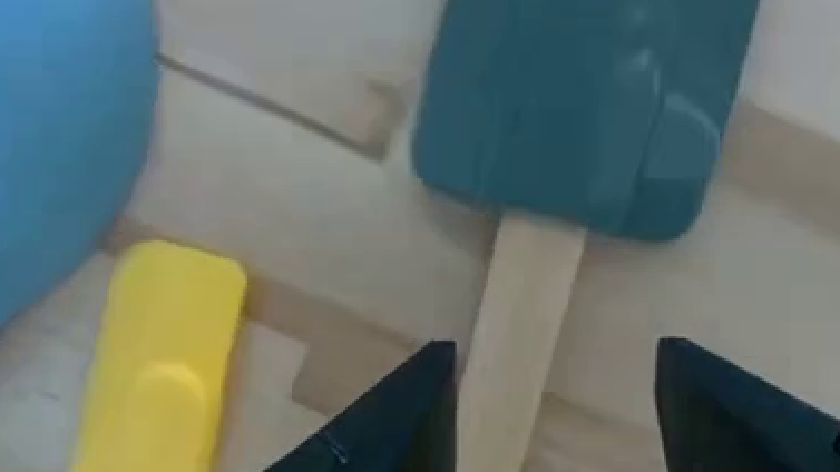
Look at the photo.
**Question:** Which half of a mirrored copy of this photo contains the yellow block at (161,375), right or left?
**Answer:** right

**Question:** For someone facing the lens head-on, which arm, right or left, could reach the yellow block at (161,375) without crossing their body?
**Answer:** right

